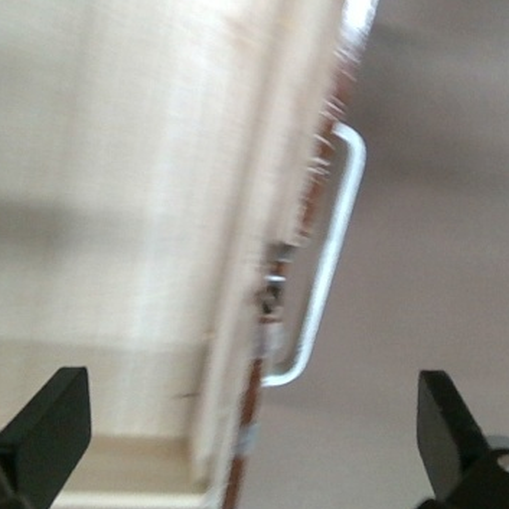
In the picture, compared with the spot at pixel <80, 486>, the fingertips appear higher.
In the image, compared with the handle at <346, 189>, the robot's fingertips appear lower.
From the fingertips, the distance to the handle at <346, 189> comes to 0.32 metres.
